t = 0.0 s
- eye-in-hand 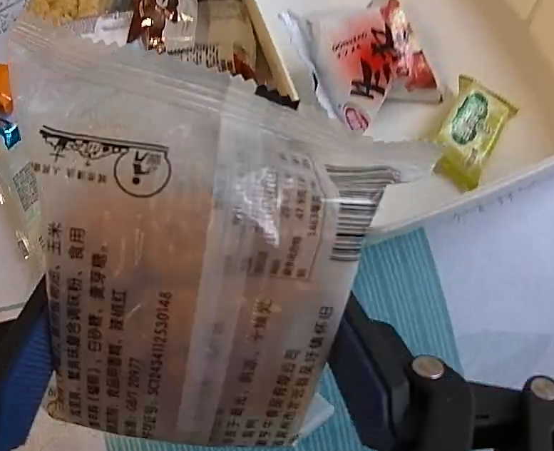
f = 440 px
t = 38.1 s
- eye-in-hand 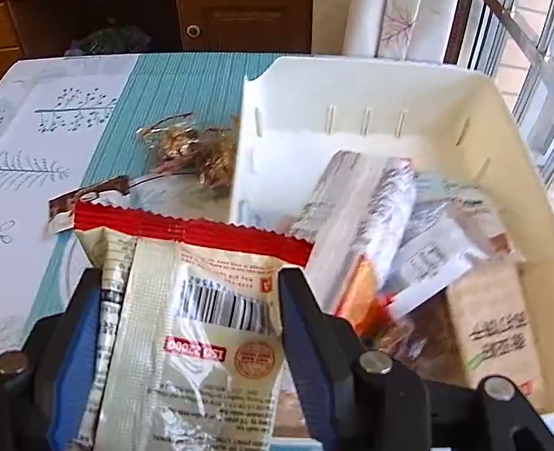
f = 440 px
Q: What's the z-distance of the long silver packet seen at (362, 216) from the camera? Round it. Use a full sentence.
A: The long silver packet seen at (362, 216) lies at roughly 26 cm from the camera.
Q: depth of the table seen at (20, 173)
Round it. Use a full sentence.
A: Along the camera's viewing axis, the table seen at (20, 173) is 40 cm out.
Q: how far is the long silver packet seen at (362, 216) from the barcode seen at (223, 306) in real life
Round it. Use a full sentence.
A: distance from the barcode seen at (223, 306) to the long silver packet seen at (362, 216) is roughly 16 cm
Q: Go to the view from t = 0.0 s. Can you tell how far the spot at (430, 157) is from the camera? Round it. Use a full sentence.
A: Judging by eye, the spot at (430, 157) is 11 cm from the camera.
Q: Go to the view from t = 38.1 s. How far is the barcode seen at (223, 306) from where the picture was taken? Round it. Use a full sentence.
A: The range from the camera to the barcode seen at (223, 306) is 11 cm.
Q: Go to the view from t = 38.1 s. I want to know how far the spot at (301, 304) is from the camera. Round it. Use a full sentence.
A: The z-distance from the camera to the spot at (301, 304) is 10 cm.
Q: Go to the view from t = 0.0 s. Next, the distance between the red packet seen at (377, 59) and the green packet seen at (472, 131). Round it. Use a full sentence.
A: A straight line from the red packet seen at (377, 59) to the green packet seen at (472, 131) would be 8 cm long.
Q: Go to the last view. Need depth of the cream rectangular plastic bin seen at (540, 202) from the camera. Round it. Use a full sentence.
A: The distance from the camera to the cream rectangular plastic bin seen at (540, 202) is 30 cm.
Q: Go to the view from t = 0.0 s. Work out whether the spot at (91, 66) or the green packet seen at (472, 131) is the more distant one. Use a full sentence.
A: Seen from the camera, of the spot at (91, 66) and the green packet seen at (472, 131) the further one is the green packet seen at (472, 131).
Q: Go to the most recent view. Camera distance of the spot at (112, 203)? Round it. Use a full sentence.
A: Judging by eye, the spot at (112, 203) is 36 cm from the camera.
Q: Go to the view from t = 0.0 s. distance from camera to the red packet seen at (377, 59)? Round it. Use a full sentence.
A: Relative to the camera, the red packet seen at (377, 59) sits at a depth of 25 cm.
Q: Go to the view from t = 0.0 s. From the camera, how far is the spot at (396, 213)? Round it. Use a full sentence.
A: Along the camera's viewing axis, the spot at (396, 213) is 27 cm out.
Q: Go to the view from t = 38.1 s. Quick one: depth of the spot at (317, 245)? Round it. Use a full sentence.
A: The spot at (317, 245) appears at a camera distance of 26 cm.
